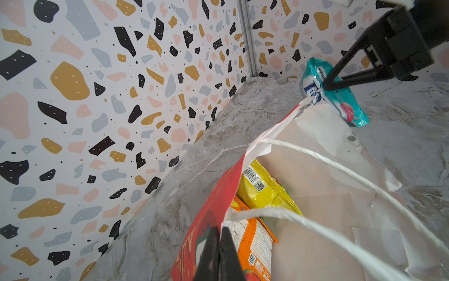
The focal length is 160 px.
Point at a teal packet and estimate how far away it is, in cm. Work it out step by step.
Position in the image: (340, 98)
Opposite edges: (306, 66), (352, 126)
Size in the image = √((352 - 306)² + (126 - 66)²) = 76 px
Actual size ≈ 12.1 cm
Distance = focal length × actual size / size in the image = 160 × 12.1 / 76 = 25.5 cm
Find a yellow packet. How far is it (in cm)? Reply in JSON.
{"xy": [261, 192], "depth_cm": 24.9}
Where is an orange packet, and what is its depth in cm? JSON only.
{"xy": [253, 237], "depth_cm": 24.2}
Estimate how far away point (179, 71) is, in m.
0.491
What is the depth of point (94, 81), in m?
0.342
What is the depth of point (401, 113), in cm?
40.1
